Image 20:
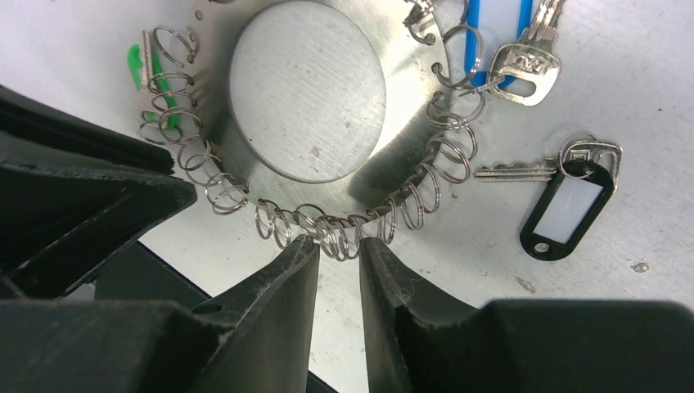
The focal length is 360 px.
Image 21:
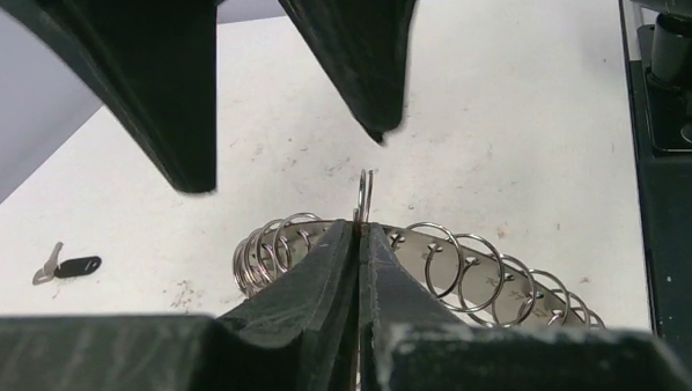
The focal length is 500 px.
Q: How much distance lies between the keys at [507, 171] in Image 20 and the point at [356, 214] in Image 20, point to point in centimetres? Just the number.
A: 7.6
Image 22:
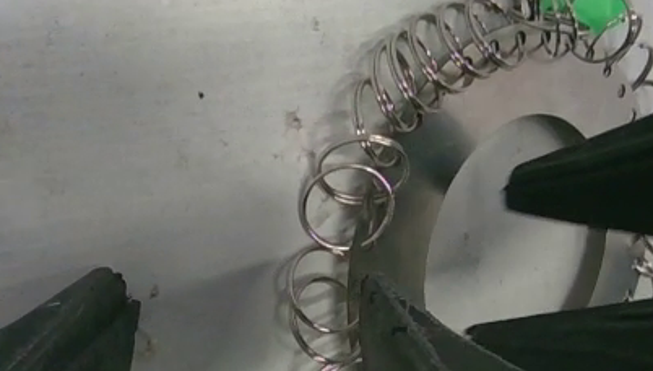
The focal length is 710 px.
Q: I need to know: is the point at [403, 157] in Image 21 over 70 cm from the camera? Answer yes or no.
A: no
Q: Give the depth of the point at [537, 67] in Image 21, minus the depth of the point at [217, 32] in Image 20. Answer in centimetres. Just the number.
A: 33.8
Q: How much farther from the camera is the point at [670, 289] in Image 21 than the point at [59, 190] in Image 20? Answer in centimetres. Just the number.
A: 17.8
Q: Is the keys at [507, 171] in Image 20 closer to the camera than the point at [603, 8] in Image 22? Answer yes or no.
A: yes
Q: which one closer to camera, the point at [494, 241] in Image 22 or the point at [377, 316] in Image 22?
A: point at [377, 316] in Image 22
